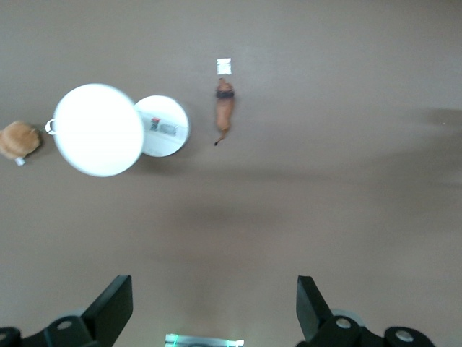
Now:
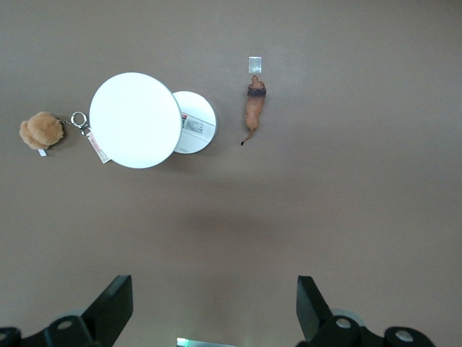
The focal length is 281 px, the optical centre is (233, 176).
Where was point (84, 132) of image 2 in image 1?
hidden
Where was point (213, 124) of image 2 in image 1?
[185, 127]
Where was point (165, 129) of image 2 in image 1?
[128, 138]
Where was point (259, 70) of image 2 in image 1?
[228, 71]
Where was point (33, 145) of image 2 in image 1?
[10, 155]
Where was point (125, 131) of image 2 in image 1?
[90, 142]
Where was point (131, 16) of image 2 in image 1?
[99, 23]
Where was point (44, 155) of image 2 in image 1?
[22, 163]
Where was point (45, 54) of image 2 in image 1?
[16, 64]
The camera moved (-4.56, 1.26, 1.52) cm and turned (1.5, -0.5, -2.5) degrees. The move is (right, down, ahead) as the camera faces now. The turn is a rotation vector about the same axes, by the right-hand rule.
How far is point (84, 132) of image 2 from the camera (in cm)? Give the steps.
Match in image 1: hidden, so can't triangulate
Estimated depth ≈ 56.9 cm
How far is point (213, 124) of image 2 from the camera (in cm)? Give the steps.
Match in image 1: (185, 127)
Lens distortion: small
Without the rotation = (185, 127) rotated by (-1.5, 0.5, 2.5) degrees = (190, 133)
Shift in x = 190 - 213 = -23 px
Pixels from centre = 190 - 233 = -43 px
Depth = (focal length × move right - pixels from centre × move ahead) / shift = (281 × (-4.56) - (-43) × 1.52) / (-23) = (-1281.36 - (-65.36)) / (-23) = -1216 / (-23) = 52.9 cm
